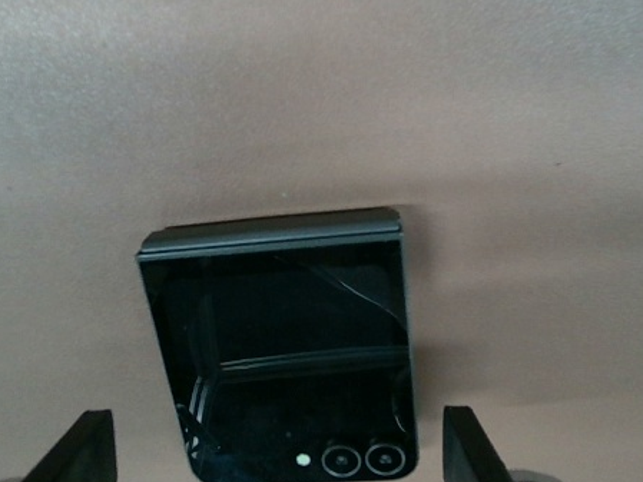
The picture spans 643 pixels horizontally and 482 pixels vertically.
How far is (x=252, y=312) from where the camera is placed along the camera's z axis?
0.151 metres

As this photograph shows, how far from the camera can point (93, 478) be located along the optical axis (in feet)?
0.457

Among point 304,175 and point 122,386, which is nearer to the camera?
point 304,175

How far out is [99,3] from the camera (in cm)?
13.7

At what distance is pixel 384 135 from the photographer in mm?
146

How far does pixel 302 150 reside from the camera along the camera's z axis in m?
0.148

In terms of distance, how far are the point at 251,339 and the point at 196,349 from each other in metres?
0.016

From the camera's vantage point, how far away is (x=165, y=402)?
181 mm

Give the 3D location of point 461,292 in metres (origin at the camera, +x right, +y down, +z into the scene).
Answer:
(0.040, 0.015, 0.161)

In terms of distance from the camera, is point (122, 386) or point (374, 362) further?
point (122, 386)

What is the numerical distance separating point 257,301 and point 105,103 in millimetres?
67

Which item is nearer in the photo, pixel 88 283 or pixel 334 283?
pixel 334 283

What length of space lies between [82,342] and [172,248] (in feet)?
0.178

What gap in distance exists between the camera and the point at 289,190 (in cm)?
15.3

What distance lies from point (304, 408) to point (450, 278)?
5.6 centimetres

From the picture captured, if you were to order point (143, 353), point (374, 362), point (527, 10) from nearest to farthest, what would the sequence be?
1. point (527, 10)
2. point (374, 362)
3. point (143, 353)

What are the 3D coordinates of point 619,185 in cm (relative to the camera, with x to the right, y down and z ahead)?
(7.9, -1.5, 14.7)

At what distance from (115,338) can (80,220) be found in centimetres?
3.9

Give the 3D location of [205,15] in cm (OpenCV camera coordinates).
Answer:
(-2.9, -5.7, 13.6)

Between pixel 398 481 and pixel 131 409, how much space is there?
0.091m

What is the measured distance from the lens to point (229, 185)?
15.3 centimetres

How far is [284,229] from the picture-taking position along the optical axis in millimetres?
147

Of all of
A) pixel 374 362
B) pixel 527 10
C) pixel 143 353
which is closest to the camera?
pixel 527 10
